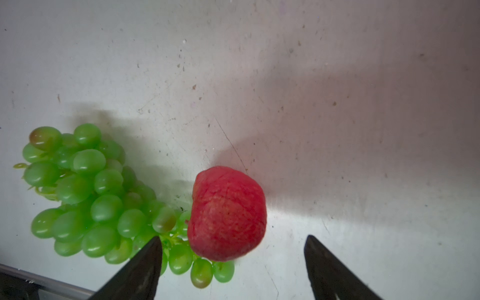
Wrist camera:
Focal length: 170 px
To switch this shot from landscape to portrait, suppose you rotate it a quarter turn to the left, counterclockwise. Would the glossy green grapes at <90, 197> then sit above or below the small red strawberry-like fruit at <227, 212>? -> below
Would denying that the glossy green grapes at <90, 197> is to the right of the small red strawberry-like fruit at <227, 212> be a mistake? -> no
